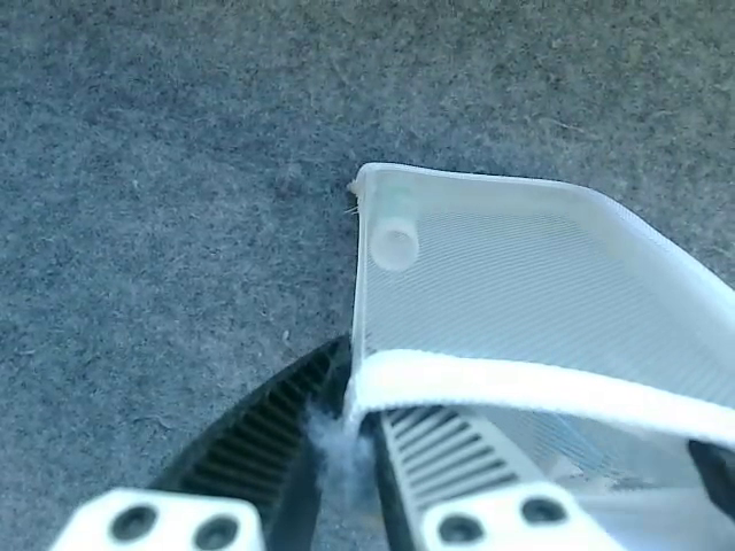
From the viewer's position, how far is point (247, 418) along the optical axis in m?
0.10

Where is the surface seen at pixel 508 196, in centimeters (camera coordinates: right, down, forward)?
(7.0, -4.0, 26.6)

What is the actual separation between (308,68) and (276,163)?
0.176 feet

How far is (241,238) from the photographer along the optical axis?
0.27 meters

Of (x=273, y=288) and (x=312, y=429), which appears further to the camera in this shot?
(x=273, y=288)

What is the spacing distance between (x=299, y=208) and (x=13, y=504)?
21.2 centimetres

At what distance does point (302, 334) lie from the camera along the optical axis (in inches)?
10.68

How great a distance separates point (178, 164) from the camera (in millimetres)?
272

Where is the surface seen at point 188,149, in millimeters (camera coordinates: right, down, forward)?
(-96, -66, 273)

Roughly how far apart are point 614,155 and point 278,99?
7.16 inches

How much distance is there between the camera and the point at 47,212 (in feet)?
0.88

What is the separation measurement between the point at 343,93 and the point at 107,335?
0.18 m

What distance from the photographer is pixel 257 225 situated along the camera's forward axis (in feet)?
0.90

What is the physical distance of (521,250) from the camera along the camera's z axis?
0.25 metres

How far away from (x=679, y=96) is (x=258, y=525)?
30.5 cm

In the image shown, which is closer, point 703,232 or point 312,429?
point 312,429

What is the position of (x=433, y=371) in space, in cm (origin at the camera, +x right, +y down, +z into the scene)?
(1.2, 1.9, 10.4)

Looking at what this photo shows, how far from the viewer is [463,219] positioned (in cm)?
26.1

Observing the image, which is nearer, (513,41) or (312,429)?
(312,429)

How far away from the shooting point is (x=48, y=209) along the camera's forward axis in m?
0.27

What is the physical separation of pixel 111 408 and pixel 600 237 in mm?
261
